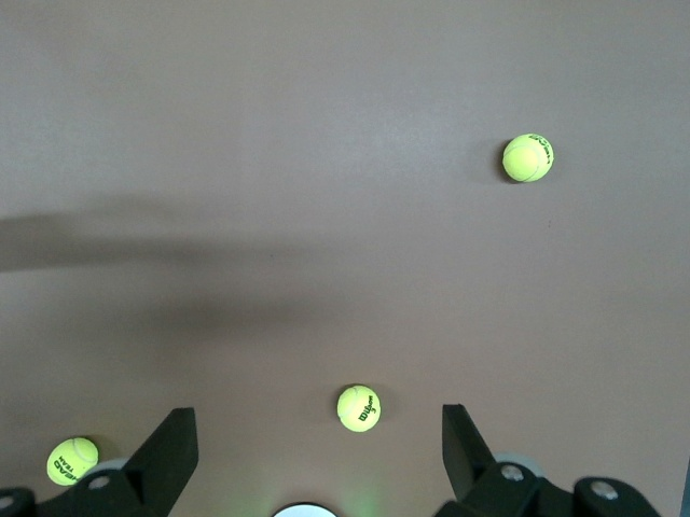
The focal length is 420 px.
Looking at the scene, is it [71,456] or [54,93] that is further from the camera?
[71,456]

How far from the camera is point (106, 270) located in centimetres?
64.0

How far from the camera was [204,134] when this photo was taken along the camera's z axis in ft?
1.989

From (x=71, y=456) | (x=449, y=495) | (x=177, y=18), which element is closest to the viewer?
(x=177, y=18)

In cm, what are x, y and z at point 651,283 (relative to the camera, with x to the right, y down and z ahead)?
(49.2, 3.8, 66.8)

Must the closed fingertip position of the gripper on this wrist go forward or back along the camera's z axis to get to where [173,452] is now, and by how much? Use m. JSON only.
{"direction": "back", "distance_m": 0.033}

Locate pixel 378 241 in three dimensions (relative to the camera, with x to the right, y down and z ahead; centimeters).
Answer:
(4.8, -2.8, 64.3)

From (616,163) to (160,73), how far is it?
0.687m

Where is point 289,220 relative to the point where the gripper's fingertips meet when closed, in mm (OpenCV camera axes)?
(-77, -120, 470)

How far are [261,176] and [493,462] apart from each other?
56.3 centimetres

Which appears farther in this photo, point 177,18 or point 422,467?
point 422,467

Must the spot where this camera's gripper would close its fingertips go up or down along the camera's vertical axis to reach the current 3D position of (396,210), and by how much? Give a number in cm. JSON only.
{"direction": "up", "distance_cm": 13.5}

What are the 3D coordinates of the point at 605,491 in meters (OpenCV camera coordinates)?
(0.058, 0.053, 0.094)

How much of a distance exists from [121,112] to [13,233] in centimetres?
25.0

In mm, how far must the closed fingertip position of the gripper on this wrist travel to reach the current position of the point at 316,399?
555

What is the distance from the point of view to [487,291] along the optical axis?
0.663m

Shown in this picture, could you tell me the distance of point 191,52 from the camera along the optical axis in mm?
585

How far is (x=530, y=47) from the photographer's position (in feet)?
1.955

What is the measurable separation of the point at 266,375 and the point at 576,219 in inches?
21.64

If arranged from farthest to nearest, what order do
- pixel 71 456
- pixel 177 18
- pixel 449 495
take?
pixel 449 495
pixel 71 456
pixel 177 18

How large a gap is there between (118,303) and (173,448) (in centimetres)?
60.1

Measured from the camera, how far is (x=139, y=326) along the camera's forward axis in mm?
658

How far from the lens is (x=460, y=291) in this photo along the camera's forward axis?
2.170ft

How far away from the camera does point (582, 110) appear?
61.4 cm

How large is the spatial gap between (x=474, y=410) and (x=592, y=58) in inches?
22.67

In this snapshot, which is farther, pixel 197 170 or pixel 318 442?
pixel 318 442

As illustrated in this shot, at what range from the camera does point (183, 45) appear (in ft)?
1.912
